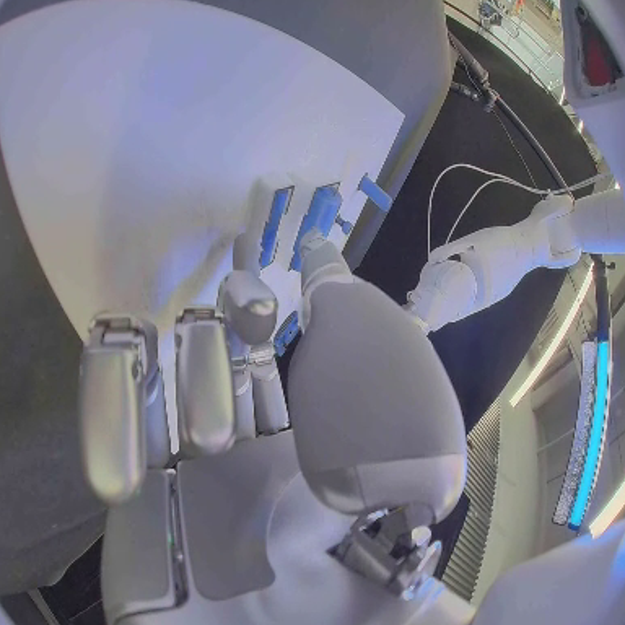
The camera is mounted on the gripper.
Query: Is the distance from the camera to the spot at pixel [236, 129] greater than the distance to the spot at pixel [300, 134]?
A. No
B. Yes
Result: A. No
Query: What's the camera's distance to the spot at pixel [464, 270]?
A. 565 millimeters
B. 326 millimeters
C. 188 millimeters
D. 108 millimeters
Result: B. 326 millimeters
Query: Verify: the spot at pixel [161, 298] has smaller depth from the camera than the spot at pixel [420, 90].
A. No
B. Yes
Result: B. Yes
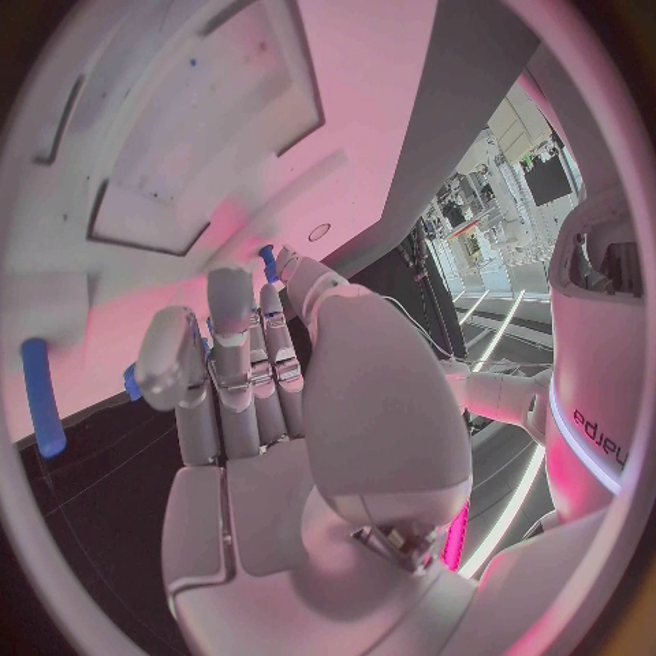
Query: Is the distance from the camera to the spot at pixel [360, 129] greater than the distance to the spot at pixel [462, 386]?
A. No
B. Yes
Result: A. No
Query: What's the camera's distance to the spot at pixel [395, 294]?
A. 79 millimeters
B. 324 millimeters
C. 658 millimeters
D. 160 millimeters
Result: C. 658 millimeters
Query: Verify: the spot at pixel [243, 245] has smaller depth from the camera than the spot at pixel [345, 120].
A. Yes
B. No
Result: B. No
